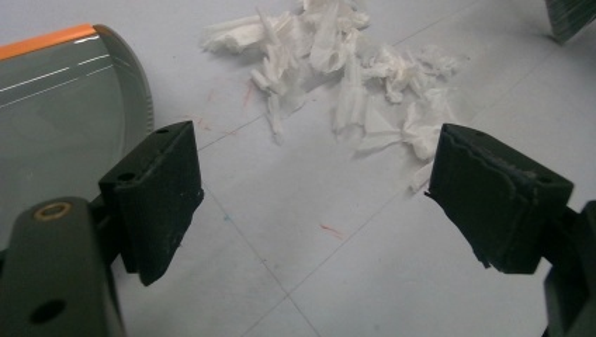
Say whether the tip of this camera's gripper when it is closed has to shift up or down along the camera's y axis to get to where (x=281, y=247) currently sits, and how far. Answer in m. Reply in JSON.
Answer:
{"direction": "down", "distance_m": 0.046}

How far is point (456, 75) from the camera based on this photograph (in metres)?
0.257

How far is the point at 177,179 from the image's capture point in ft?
0.289

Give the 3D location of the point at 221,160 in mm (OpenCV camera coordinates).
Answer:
(-44, -5, 173)

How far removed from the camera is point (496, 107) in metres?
0.248

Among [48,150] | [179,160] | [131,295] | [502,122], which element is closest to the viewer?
[179,160]

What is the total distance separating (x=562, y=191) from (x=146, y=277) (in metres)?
0.099

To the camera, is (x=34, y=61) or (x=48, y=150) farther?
(x=34, y=61)

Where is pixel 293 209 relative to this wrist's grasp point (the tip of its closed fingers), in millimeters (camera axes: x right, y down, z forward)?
(-8, 27, 61)

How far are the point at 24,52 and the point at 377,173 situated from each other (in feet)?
0.720

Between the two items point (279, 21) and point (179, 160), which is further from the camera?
point (279, 21)

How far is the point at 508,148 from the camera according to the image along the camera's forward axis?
0.274 ft

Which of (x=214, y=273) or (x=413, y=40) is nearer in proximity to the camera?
(x=214, y=273)

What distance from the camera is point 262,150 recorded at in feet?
0.597

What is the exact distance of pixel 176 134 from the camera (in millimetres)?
91

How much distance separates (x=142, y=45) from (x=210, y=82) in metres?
0.051

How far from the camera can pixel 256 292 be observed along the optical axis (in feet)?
0.476

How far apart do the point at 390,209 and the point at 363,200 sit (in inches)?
0.68

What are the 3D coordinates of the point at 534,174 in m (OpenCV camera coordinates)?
(0.056, 0.001, 0.071)

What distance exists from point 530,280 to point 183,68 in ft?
0.827

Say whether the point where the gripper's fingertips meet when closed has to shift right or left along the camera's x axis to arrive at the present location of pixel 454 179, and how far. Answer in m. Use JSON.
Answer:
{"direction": "right", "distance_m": 0.042}

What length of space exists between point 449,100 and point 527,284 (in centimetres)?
13.8

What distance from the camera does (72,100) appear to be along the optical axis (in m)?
0.170

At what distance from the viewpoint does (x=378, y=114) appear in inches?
8.50

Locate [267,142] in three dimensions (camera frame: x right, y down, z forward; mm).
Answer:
(-18, -16, 186)

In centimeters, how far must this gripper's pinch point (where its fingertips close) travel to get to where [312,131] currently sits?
9.2

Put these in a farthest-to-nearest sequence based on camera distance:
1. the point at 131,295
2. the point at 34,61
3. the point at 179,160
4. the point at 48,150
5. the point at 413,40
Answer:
the point at 413,40 → the point at 34,61 → the point at 48,150 → the point at 131,295 → the point at 179,160
